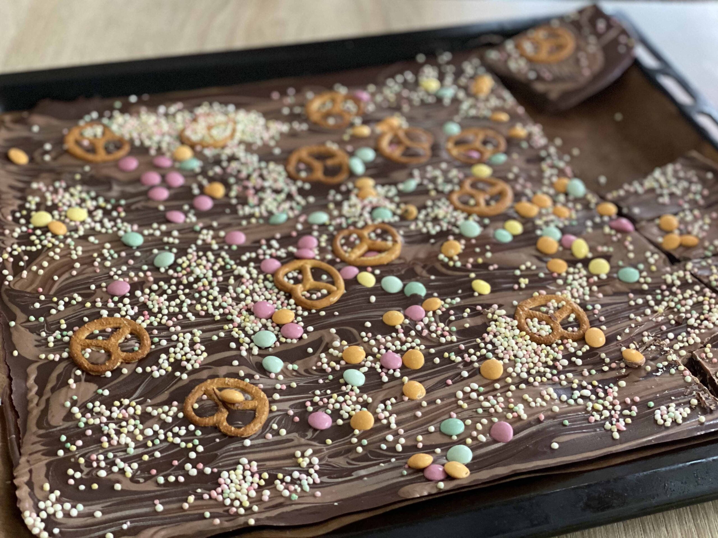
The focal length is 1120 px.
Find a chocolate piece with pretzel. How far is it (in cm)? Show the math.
Position in the image: (564, 59)
Opposite edges: (498, 74), (632, 41)
Span in pixels = √((632 − 498)² + (74 − 41)²) = 138 px
Physical span ≈ 9.8 cm
Distance from the camera = focal length × physical span ÷ span in pixels = 1120 × 9.8 ÷ 138 = 79.5 cm
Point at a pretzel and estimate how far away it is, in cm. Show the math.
Position in the image: (227, 403)
Opposite edges: (184, 399), (268, 410)
Span in pixels = √((268 − 184)² + (410 − 399)²) = 85 px
Physical span ≈ 4.5 cm
Distance from the camera = focal length × physical span ÷ span in pixels = 1120 × 4.5 ÷ 85 = 59.3 cm
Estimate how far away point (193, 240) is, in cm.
67.6
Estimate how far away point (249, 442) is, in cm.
59.3
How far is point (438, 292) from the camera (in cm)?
66.0
